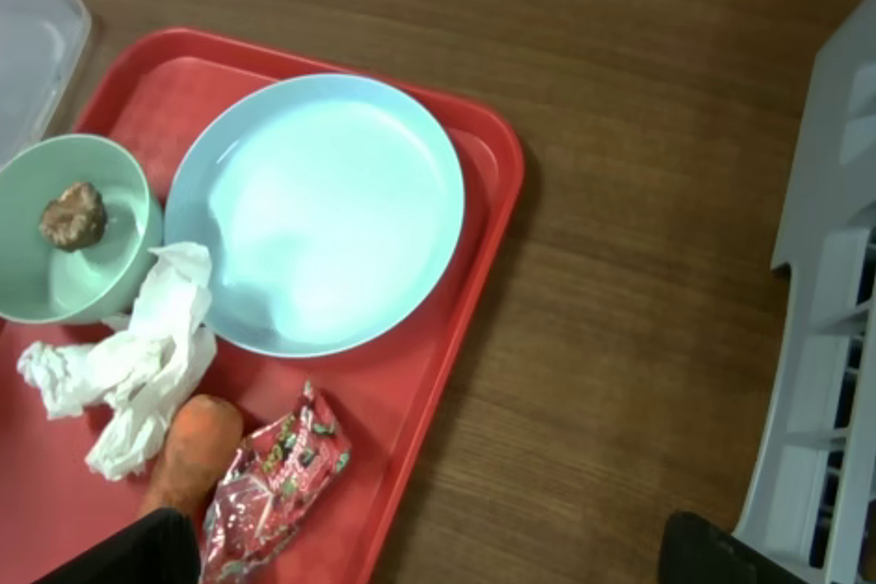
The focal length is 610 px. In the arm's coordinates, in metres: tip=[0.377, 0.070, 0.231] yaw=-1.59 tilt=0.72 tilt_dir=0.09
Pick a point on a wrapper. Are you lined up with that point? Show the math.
Wrapper: pixel (291, 460)
Where the gripper would land if lowered vertically: (465, 509)
Offset right in the image: about -0.093 m
Offset up in the image: about 0.024 m
Image right, in the arm's axes = (cos(yaw), sin(yaw)) = (cos(-1.59), sin(-1.59)) = (-0.019, -1.000)
Image up, in the arm's axes = (-sin(yaw), cos(yaw)) = (1.000, -0.019)
Move = offset right * image right + offset up * image up = -0.093 * (-0.019, -1.000) + 0.024 * (1.000, -0.019) = (0.026, 0.093) m
Goal = tip + move = (0.377, 0.070) + (0.026, 0.093) = (0.403, 0.163) m
Length of the move = sqrt(0.026^2 + 0.093^2) = 0.097 m
Lined up (within 0.02 m)? 0.097 >= 0.02, so no
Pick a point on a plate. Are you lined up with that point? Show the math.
Plate: pixel (320, 198)
Where the gripper would land if lowered vertically: (465, 509)
Offset right in the image: about -0.090 m
Offset up in the image: about 0.187 m
Image right, in the arm's axes = (cos(yaw), sin(yaw)) = (cos(-1.59), sin(-1.59)) = (-0.019, -1.000)
Image up, in the arm's axes = (-sin(yaw), cos(yaw)) = (1.000, -0.019)
Move = offset right * image right + offset up * image up = -0.090 * (-0.019, -1.000) + 0.187 * (1.000, -0.019) = (0.189, 0.086) m
Goal = tip + move = (0.377, 0.070) + (0.189, 0.086) = (0.566, 0.156) m
Length of the move = sqrt(0.189^2 + 0.086^2) = 0.208 m
Lined up (within 0.02 m)? 0.208 >= 0.02, so no
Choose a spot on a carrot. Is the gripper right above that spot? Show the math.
Carrot: pixel (203, 438)
Where the gripper would land if lowered vertically: (465, 509)
Offset right in the image: about -0.136 m
Offset up in the image: about 0.034 m
Image right, in the arm's axes = (cos(yaw), sin(yaw)) = (cos(-1.59), sin(-1.59)) = (-0.019, -1.000)
Image up, in the arm's axes = (-sin(yaw), cos(yaw)) = (1.000, -0.019)
Move = offset right * image right + offset up * image up = -0.136 * (-0.019, -1.000) + 0.034 * (1.000, -0.019) = (0.037, 0.135) m
Goal = tip + move = (0.377, 0.070) + (0.037, 0.135) = (0.414, 0.205) m
Length of the move = sqrt(0.037^2 + 0.135^2) = 0.140 m
Lined up (within 0.02 m)? 0.140 >= 0.02, so no
